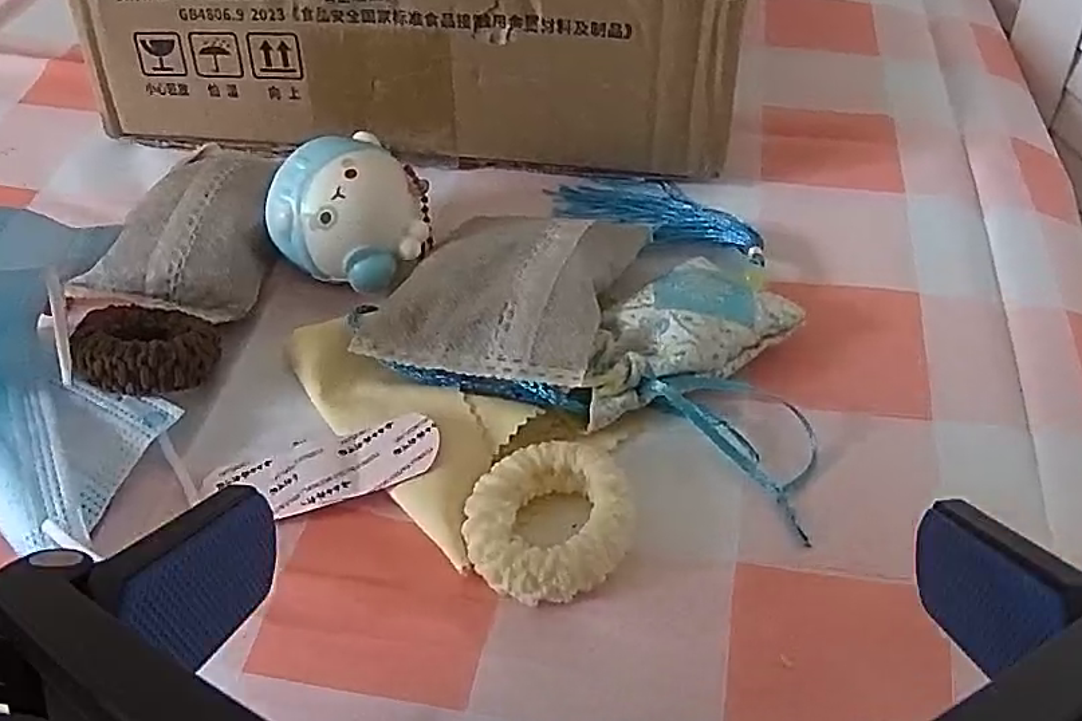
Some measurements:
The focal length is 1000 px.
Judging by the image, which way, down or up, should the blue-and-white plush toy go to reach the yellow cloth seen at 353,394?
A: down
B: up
A
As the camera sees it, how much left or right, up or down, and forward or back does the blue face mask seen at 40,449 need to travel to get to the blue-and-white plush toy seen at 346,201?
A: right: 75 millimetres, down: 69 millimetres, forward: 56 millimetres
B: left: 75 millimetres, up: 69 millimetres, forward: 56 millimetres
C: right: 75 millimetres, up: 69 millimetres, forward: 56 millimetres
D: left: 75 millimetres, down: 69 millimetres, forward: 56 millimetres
C
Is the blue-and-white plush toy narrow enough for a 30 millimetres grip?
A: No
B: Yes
A
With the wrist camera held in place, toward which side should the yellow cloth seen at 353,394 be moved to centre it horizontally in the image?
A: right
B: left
A
